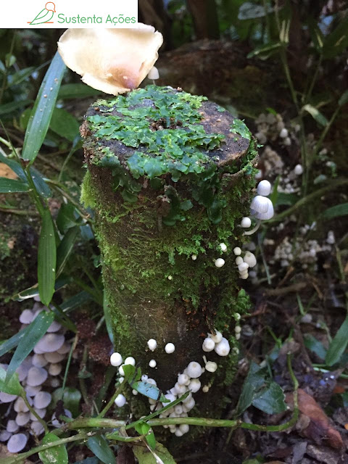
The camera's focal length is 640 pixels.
| the white mushroom at (x=111, y=56) depth estimate (centimeters) | 43 |
| the green leaf at (x=43, y=109) depth estimate (centimeters) | 46 |
| the white mushroom at (x=111, y=56) longest visible dimension (centimeters) | 6 |
| Distance (the green leaf at (x=43, y=109), the white mushroom at (x=111, y=56)) (centimeters) | 7 |
